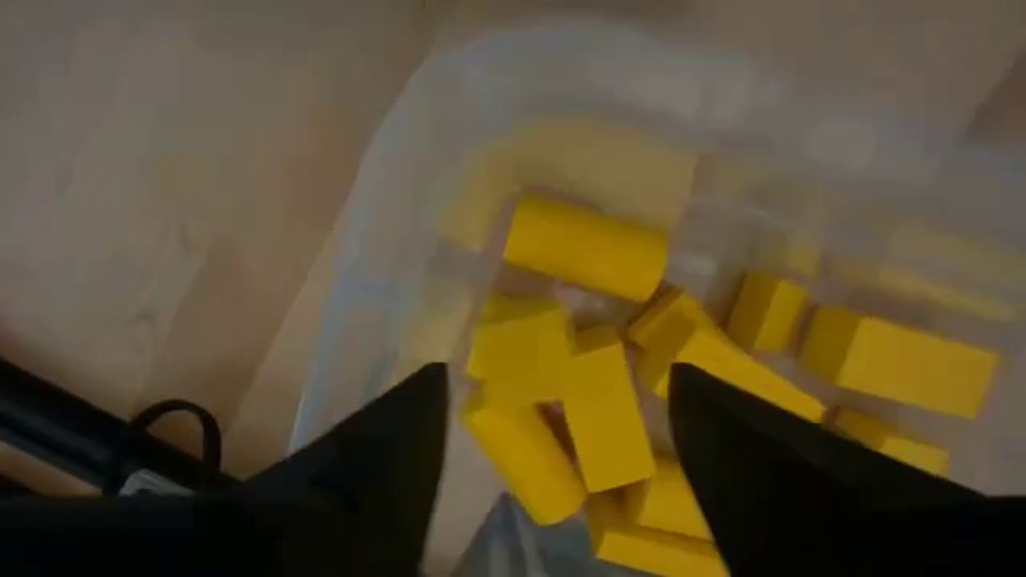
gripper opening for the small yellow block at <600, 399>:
2.8 centimetres
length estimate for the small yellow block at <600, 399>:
6.5 centimetres
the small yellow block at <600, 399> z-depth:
20.7 centimetres
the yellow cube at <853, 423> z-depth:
22.3 centimetres
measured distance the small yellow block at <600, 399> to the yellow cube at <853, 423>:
11.5 centimetres
